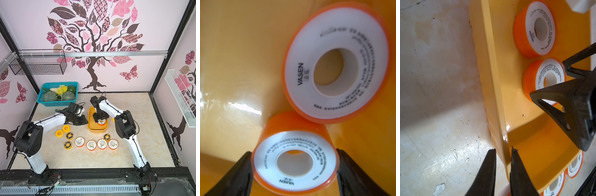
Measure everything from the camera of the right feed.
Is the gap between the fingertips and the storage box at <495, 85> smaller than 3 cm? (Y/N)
N.
